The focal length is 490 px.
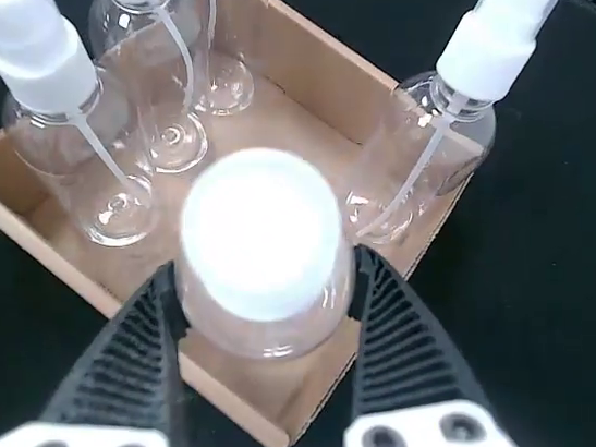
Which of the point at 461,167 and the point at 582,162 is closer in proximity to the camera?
the point at 461,167

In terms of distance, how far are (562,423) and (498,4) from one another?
18.6 cm

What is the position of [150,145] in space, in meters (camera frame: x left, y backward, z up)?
(0.072, -0.241, 0.038)

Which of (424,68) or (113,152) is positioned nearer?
(113,152)

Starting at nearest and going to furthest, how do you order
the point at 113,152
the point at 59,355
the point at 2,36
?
the point at 2,36 < the point at 113,152 < the point at 59,355

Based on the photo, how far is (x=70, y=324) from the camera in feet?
0.697

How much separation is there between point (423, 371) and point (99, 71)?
0.119 meters

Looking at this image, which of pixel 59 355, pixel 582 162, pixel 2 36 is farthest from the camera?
pixel 582 162

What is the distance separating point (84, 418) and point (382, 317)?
59mm

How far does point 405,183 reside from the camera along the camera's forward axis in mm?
198

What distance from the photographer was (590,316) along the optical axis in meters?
0.245

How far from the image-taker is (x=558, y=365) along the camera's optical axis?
0.234 metres

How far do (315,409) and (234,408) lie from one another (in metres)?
0.027

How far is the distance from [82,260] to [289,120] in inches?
4.82

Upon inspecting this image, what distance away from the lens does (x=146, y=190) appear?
0.231 meters

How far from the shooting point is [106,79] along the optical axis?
14.2 cm

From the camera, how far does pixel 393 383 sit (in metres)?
0.090

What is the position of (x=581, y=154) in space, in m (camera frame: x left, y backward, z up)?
(-0.159, -0.277, 0.039)

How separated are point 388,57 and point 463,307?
0.477ft

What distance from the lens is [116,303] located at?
16.8cm

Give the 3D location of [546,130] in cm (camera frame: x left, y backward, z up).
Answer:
(-14.0, -28.0, 5.3)

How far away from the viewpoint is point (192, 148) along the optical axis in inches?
9.71
